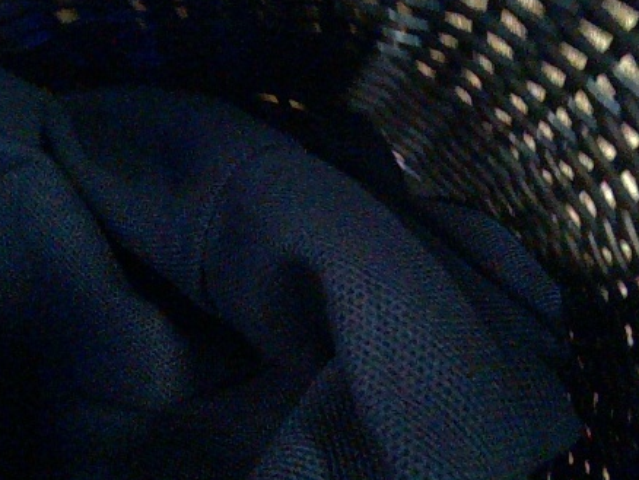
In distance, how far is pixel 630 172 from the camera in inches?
5.75

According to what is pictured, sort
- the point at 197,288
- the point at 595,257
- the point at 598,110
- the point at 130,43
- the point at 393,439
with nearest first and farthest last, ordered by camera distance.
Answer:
1. the point at 393,439
2. the point at 197,288
3. the point at 598,110
4. the point at 595,257
5. the point at 130,43

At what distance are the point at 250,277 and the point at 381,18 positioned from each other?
0.393 feet

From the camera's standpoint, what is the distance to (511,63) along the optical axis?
16.1cm

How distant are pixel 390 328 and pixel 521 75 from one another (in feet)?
0.393

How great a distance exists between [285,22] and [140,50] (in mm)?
52

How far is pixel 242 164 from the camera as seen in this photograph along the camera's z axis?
96 millimetres

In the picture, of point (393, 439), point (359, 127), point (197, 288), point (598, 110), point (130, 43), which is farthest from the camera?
point (359, 127)

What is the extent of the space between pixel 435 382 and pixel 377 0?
13.7cm

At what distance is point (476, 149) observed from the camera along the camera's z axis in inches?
7.93

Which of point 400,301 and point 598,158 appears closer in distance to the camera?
point 400,301

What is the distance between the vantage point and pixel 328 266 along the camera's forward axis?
0.232 feet

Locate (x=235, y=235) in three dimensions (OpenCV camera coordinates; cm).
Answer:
(-1.3, -0.1, 9.1)

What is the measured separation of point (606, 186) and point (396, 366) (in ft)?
0.386

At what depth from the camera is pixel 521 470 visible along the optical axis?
6.5 cm

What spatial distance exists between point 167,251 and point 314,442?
47 millimetres

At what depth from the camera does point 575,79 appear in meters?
0.146

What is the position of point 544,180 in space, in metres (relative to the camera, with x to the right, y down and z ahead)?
(0.069, -0.018, 0.180)

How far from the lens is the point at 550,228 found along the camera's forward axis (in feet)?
0.613

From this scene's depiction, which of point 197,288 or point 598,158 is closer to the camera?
point 197,288

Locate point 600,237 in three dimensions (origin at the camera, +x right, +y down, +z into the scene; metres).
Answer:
(0.080, -0.001, 0.167)

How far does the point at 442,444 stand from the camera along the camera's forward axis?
6.2cm

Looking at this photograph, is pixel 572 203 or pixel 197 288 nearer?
pixel 197 288
